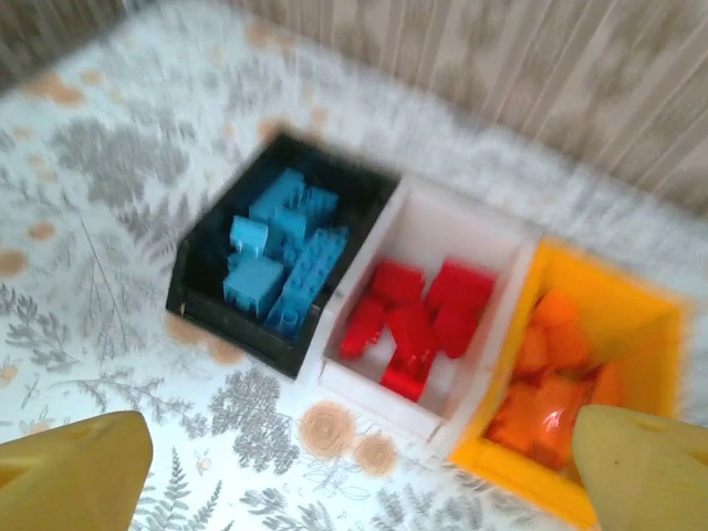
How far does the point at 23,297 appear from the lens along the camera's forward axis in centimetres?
36.7

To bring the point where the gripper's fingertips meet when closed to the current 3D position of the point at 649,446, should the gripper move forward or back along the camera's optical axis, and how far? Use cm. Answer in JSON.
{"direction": "back", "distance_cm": 2.2}

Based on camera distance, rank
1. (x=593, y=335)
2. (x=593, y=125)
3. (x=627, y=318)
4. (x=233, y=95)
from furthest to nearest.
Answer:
(x=233, y=95) → (x=593, y=125) → (x=593, y=335) → (x=627, y=318)

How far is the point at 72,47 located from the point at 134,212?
0.372m

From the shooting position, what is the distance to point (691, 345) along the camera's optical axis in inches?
15.44

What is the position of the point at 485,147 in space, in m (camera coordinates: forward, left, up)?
(0.500, -0.148, 0.136)

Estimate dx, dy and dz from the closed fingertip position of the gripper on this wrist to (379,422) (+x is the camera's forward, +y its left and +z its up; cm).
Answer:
(24.5, -1.7, -8.8)

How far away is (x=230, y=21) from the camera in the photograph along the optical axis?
585 mm

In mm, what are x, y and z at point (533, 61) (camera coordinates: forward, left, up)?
(445, -183, 212)

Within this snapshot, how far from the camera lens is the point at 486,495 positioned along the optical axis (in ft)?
1.044

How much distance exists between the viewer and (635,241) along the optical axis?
44.8 centimetres

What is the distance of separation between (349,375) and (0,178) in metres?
0.405

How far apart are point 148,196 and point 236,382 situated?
0.703 ft

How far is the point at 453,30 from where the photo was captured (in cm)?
46.5

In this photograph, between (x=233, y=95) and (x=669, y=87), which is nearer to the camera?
(x=669, y=87)

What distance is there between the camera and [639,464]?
2.92 inches

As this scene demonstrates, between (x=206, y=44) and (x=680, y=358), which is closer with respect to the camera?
(x=680, y=358)

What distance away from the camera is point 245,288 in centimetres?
33.5

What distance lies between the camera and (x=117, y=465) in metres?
0.083

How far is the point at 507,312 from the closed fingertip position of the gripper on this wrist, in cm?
23.9

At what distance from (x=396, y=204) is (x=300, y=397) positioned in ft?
0.568

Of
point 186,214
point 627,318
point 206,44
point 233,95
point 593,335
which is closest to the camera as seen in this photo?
point 627,318

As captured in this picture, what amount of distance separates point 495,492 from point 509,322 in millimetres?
130

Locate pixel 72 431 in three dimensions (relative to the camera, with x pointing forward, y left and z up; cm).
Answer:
(8.1, 5.4, -3.2)

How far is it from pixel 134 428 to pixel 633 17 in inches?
18.88

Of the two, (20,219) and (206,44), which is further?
(206,44)

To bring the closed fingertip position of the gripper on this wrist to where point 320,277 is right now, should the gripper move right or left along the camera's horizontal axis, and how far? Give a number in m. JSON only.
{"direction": "left", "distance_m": 0.031}
